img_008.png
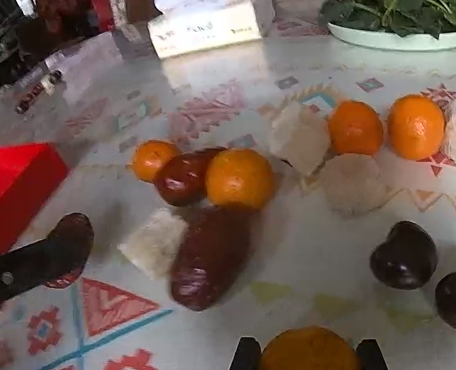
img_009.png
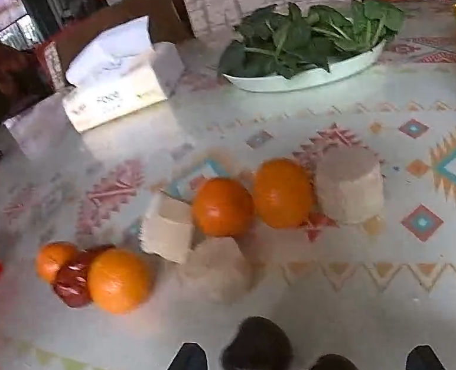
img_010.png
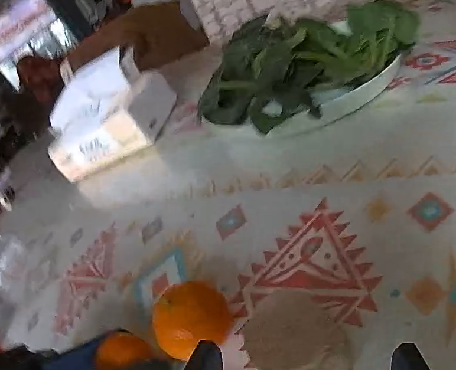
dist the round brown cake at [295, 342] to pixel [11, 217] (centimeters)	58
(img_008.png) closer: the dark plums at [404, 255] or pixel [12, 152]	dark plums at [404, 255]
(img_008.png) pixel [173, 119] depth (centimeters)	31
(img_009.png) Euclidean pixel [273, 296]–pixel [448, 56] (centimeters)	29
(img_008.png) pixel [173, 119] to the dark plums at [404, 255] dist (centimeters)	23
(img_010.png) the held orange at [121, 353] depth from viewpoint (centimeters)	15
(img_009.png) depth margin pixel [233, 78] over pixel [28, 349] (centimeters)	13
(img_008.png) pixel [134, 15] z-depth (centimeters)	98
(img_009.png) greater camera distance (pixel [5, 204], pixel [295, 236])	pixel [5, 204]
